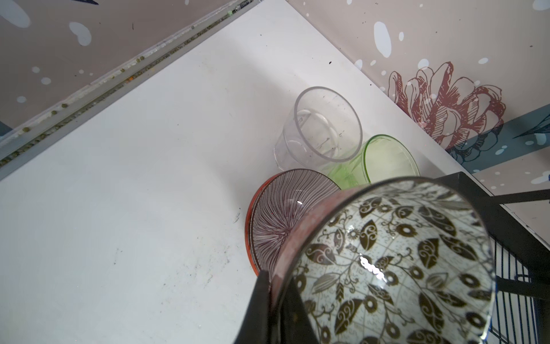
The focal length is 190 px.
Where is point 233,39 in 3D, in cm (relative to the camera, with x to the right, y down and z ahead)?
(-6.5, -19.4, 31.1)

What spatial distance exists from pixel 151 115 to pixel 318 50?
1.032 feet

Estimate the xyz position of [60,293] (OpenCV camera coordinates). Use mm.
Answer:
(-177, 97, 160)

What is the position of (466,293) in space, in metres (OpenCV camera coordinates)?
(0.102, 0.062, 0.102)

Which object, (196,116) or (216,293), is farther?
(196,116)

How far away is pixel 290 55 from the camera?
13.55 inches

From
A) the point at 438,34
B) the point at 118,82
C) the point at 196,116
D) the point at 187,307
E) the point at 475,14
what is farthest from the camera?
the point at 438,34

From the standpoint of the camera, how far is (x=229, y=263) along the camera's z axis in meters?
0.210

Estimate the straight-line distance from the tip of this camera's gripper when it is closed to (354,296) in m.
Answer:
0.069

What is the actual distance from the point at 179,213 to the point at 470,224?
9.04 inches

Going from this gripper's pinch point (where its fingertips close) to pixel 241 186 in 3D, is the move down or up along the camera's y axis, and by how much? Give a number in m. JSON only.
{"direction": "up", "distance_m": 0.030}

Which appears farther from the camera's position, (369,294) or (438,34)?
(438,34)

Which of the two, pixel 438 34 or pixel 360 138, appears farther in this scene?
pixel 438 34

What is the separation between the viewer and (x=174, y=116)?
239 millimetres

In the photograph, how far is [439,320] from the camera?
108 millimetres

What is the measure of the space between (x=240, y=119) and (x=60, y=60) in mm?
205

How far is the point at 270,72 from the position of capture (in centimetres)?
31.7

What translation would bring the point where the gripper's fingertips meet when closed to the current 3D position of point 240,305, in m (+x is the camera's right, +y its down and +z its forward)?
(-0.034, 0.084, 0.108)

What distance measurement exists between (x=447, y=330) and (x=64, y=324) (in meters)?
0.271

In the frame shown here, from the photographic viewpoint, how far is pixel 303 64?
1.145 ft

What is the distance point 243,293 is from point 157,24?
367 mm

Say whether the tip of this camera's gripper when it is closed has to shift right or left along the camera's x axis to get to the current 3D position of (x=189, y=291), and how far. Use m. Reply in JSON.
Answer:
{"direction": "left", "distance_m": 0.082}

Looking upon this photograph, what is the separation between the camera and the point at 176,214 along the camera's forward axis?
8.16 inches

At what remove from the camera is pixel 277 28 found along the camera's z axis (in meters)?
0.355

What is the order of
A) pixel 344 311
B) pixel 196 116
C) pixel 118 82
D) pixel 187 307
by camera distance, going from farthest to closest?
pixel 118 82 > pixel 196 116 > pixel 187 307 > pixel 344 311

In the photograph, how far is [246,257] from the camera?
0.218 meters

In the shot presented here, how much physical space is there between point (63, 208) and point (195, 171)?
0.117 metres
